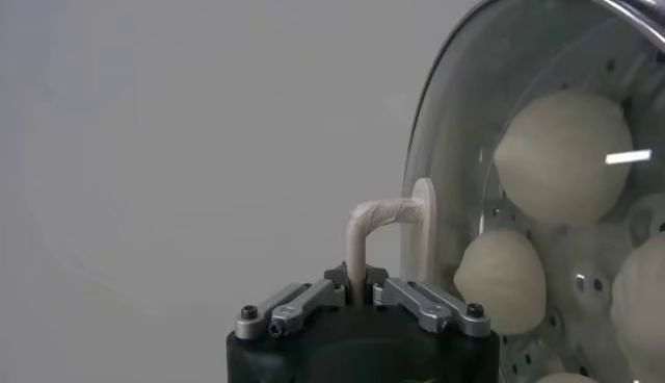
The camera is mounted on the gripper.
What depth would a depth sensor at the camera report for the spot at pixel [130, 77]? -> 53 cm
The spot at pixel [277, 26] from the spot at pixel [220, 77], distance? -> 12 cm
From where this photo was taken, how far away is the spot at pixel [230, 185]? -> 52 cm
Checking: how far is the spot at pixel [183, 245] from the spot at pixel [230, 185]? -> 11 cm
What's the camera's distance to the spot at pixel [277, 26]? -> 55 cm
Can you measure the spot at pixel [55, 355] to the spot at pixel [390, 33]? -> 70 cm
